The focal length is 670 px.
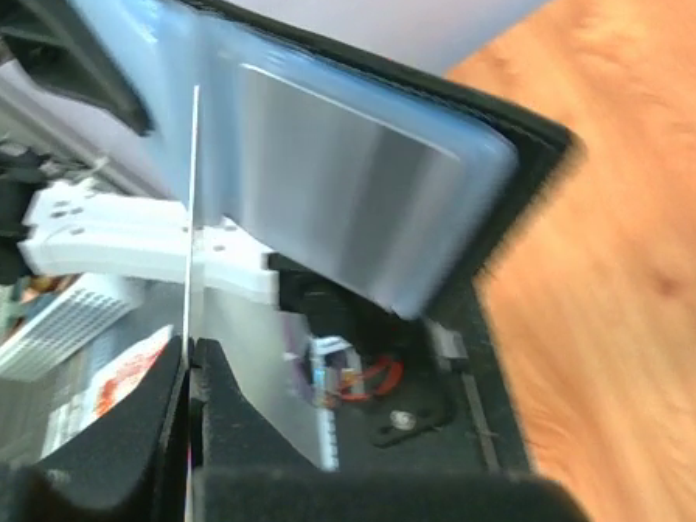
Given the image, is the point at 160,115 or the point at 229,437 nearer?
the point at 229,437

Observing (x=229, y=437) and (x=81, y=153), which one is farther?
(x=81, y=153)

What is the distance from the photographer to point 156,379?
0.109 m

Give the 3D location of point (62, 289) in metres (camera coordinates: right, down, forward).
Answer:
(-0.391, 0.040, 0.867)

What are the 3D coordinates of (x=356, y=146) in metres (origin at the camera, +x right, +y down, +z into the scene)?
(0.001, -0.025, 0.149)

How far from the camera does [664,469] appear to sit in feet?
1.344

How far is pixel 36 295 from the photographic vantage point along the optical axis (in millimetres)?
907

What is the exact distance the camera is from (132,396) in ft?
0.330

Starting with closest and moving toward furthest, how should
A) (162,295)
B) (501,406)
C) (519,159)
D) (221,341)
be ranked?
(519,159) → (501,406) → (221,341) → (162,295)

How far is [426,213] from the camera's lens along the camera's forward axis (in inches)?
6.12

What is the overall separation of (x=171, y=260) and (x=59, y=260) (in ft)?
0.288

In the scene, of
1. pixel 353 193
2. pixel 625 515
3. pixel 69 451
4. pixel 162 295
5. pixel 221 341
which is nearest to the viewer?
pixel 69 451

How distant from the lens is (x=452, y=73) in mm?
720

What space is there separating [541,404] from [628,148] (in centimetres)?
20.7

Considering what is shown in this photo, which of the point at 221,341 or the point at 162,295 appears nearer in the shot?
the point at 221,341

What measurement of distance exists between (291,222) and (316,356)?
443 millimetres

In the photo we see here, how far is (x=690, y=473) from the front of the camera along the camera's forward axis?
40.2cm

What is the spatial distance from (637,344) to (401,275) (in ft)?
1.077

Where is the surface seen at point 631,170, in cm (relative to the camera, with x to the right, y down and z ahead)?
(20.0, -6.6, 52.8)

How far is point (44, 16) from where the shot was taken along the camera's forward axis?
18.8cm

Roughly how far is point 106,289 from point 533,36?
0.573 meters

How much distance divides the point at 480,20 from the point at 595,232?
12.09 inches

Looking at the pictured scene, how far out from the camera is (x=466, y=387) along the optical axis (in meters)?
0.516
